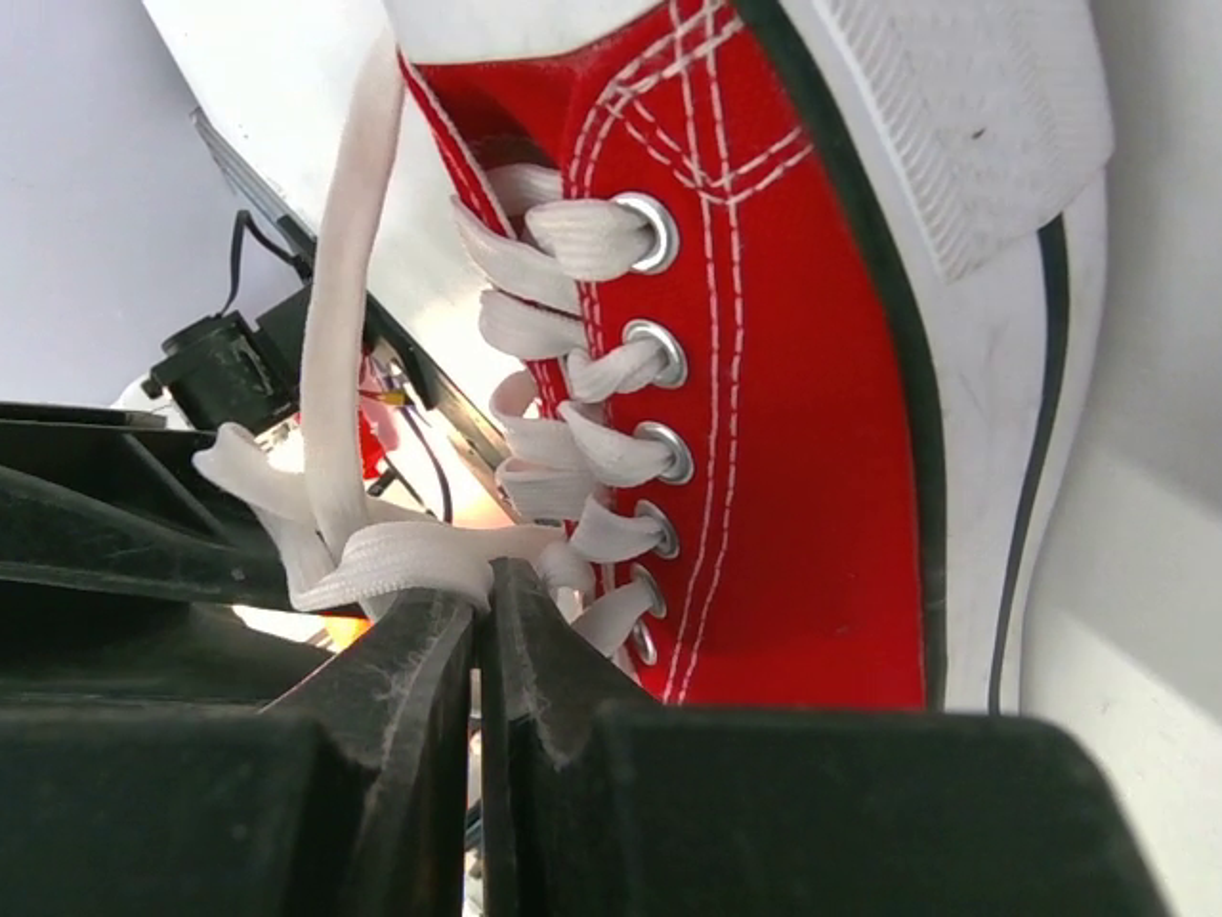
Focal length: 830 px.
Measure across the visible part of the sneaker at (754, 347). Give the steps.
True size ≈ 11.0 cm
Edges: (310, 333), (1091, 358)
Size in the image = √((1091 − 310)² + (358 − 333)²) = 781 px
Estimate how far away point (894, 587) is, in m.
0.117
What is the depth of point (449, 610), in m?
0.108
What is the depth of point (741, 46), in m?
0.079
